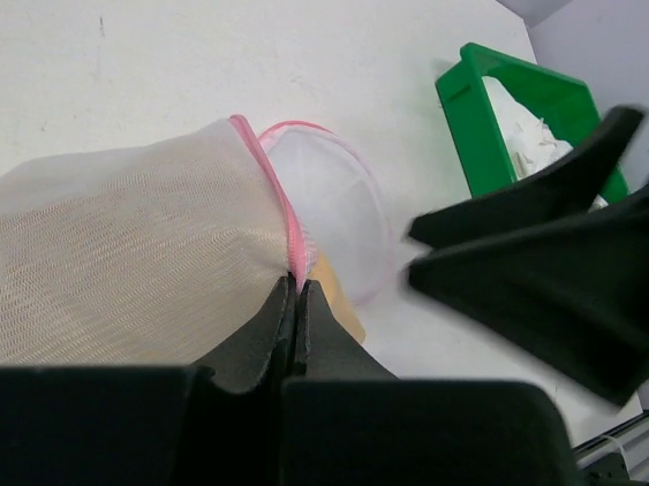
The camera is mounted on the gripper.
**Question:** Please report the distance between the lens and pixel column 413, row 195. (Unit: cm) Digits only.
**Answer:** 47.3

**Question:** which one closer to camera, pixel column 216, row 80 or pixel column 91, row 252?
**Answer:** pixel column 91, row 252

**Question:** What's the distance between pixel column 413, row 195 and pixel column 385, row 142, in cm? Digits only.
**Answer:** 6.3

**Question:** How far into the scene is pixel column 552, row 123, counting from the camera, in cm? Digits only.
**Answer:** 76.0

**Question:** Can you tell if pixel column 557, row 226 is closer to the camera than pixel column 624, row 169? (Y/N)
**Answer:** Y

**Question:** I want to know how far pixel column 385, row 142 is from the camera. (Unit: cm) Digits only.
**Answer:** 47.1

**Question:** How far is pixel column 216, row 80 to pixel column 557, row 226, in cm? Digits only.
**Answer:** 29.5

